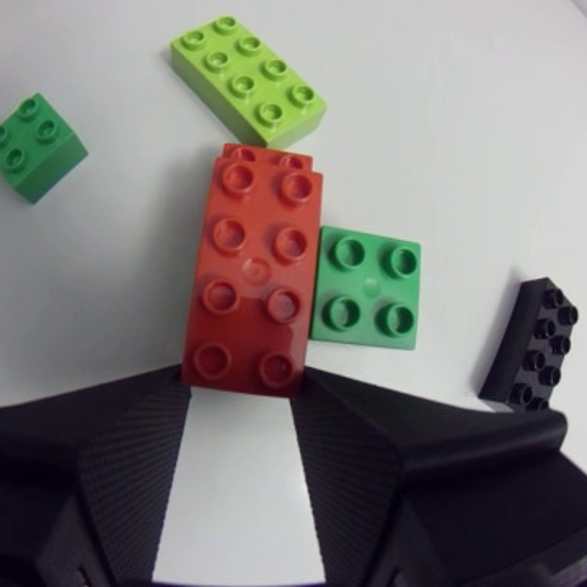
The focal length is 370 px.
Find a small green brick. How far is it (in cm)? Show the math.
Pixel: (366, 292)
Opposite edges: (362, 343), (373, 236)
Apparent size = √((373 - 362)² + (343 - 236)²) = 108 px
Physical size ≈ 3.0 cm
Distance from the camera = focal length · physical size / apparent size = 370 · 3.0 / 108 = 10.3 cm
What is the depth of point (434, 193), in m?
0.150
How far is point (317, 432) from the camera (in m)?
0.077
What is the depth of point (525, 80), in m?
0.174
